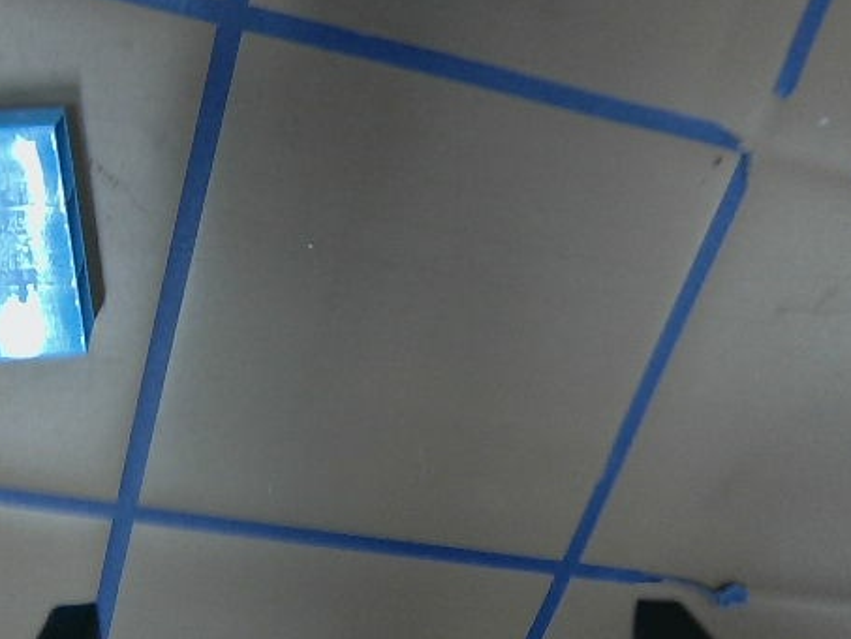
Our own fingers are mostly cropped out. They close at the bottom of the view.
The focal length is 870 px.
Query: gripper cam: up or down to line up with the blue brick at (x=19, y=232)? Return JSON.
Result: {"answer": "up"}
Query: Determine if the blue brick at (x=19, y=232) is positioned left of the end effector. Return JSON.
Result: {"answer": true}
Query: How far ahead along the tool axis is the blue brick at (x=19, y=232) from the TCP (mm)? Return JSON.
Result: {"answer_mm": 175}
